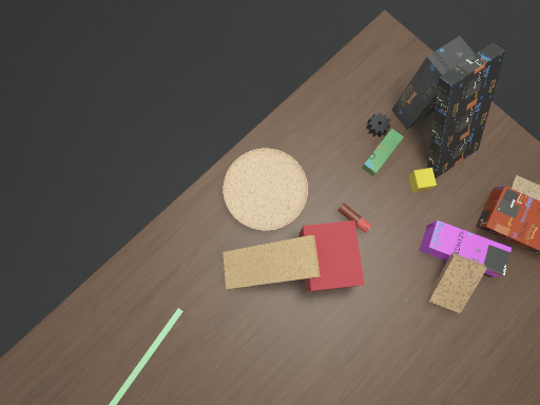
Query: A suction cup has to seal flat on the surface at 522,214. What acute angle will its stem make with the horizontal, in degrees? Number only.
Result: 78
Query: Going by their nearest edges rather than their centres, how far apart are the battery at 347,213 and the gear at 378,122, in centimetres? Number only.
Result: 14.7
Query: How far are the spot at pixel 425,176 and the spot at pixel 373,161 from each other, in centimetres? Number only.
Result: 9.5
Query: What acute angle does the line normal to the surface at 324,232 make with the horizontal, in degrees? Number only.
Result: 90
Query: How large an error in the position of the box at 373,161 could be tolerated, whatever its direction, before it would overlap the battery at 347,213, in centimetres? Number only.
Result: 7.8
